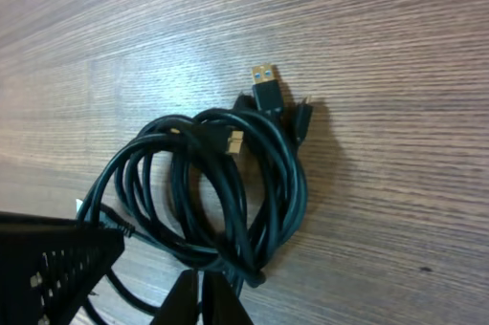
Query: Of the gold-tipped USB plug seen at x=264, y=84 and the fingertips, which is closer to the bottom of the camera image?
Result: The fingertips are closer to the bottom edge than the gold-tipped USB plug seen at x=264, y=84.
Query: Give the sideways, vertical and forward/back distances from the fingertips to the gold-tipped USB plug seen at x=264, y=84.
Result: To touch the gold-tipped USB plug seen at x=264, y=84, the robot must shift its gripper 34 mm right, 43 mm up and 108 mm forward.
